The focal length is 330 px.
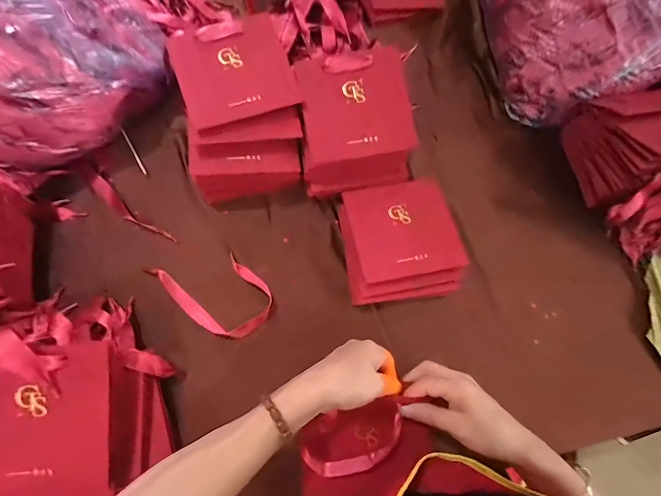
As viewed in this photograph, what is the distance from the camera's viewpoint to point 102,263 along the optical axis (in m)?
0.45

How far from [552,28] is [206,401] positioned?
70.6 centimetres

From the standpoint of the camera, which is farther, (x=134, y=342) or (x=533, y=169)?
(x=533, y=169)

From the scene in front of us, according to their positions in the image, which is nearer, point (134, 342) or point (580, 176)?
point (134, 342)

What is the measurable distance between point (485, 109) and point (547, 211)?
20.2cm

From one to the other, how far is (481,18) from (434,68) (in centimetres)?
14.3

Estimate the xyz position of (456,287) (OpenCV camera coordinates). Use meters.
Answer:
(0.166, 0.053, 0.434)

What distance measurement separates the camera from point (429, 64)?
2.007ft

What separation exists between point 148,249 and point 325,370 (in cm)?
31.9

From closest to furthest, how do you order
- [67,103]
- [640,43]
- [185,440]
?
[185,440] < [67,103] < [640,43]

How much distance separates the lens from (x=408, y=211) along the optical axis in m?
0.46

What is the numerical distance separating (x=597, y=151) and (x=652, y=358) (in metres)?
0.30

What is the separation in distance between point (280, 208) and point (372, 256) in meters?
0.15

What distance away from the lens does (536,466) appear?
29.4 centimetres

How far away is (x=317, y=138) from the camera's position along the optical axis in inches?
17.41

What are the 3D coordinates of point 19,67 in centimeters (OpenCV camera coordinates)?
(-34.5, -19.9, 38.0)

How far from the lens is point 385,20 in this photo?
0.63 meters

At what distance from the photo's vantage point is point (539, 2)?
50.6 centimetres

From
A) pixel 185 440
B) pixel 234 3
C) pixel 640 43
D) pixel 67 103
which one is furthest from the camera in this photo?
pixel 234 3

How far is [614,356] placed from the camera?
451 mm

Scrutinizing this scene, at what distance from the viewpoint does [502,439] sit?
11.96 inches

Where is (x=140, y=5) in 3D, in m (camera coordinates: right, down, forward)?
(-0.300, -0.382, 0.546)

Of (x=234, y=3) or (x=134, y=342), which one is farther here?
(x=234, y=3)
